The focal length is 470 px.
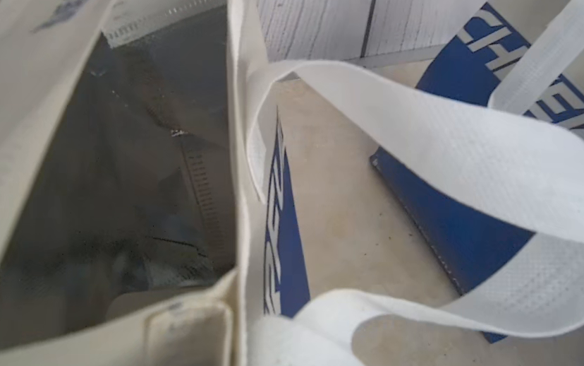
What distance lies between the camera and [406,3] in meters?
0.530

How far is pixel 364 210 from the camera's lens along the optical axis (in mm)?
456

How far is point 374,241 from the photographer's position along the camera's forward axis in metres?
0.440

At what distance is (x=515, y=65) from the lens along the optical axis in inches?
13.59

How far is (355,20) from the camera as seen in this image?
1.659 ft

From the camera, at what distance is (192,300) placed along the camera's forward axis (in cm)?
7.2

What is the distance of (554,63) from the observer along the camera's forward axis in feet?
1.082
